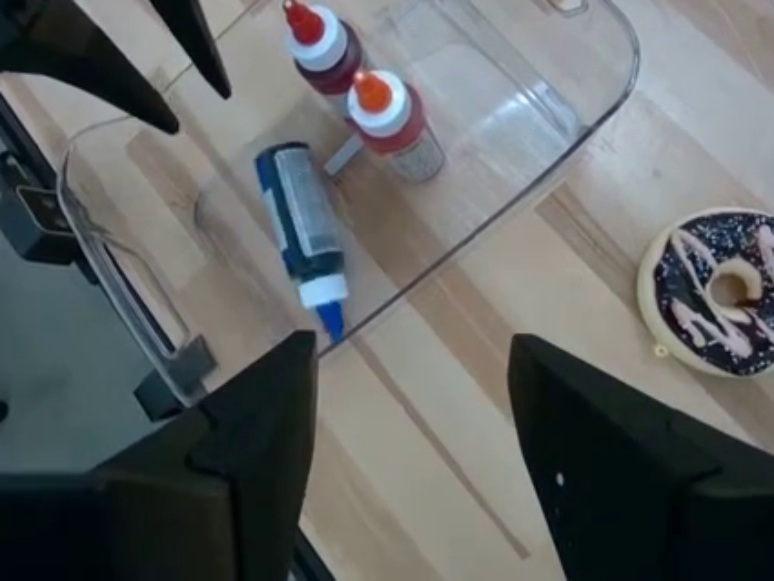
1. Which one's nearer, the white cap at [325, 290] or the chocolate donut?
The chocolate donut
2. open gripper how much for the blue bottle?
3 centimeters
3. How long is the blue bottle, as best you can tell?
12 centimeters
